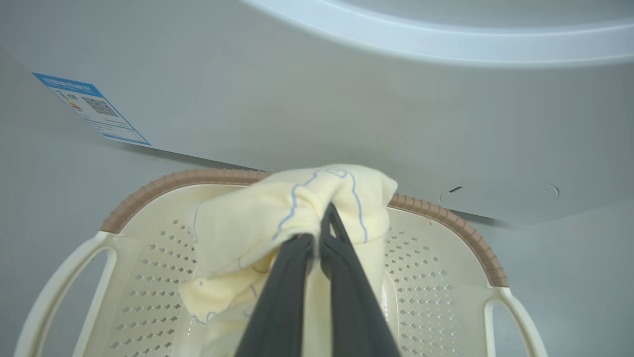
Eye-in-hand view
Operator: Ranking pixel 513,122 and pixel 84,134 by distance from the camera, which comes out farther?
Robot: Comparing how far pixel 513,122 and pixel 84,134 are from the camera, the farther is pixel 84,134.
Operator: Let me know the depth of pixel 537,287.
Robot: The photo places pixel 537,287 at a depth of 32.4 centimetres.
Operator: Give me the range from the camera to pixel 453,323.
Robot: The distance from the camera to pixel 453,323 is 19.2 centimetres.
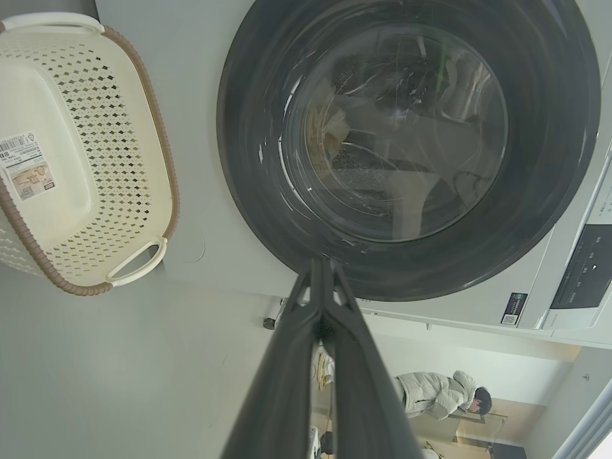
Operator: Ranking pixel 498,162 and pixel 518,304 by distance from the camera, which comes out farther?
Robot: Comparing how far pixel 498,162 and pixel 518,304 are from the camera, the farther is pixel 518,304.
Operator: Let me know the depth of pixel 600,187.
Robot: The photo places pixel 600,187 at a depth of 35.1 centimetres.
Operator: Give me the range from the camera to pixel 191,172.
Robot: The distance from the camera to pixel 191,172 is 49.6 centimetres.
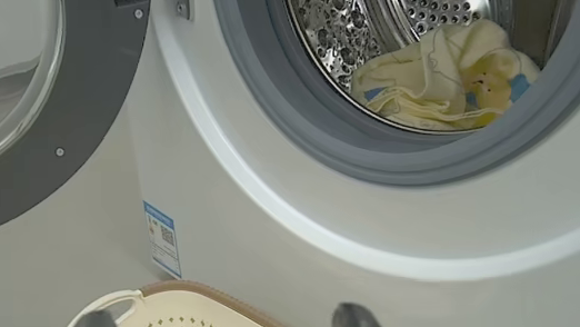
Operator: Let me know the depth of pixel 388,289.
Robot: The photo places pixel 388,289 at a depth of 48.9 centimetres.
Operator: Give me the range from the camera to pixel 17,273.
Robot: The distance from the camera to pixel 17,273 is 78.5 centimetres.
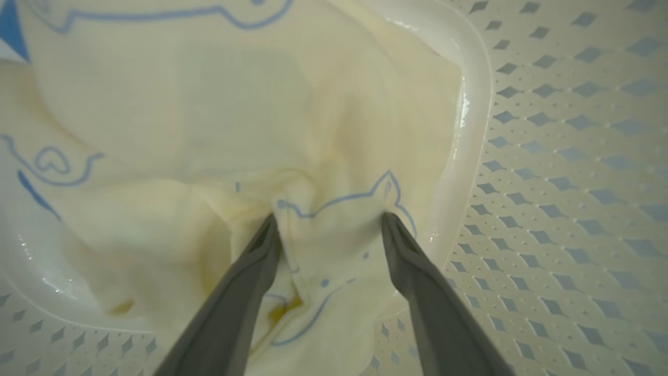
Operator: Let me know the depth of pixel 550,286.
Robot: The photo places pixel 550,286 at a depth of 10.7 centimetres.
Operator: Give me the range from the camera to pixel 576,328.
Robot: The distance from the camera to pixel 576,328 is 9.5 centimetres.
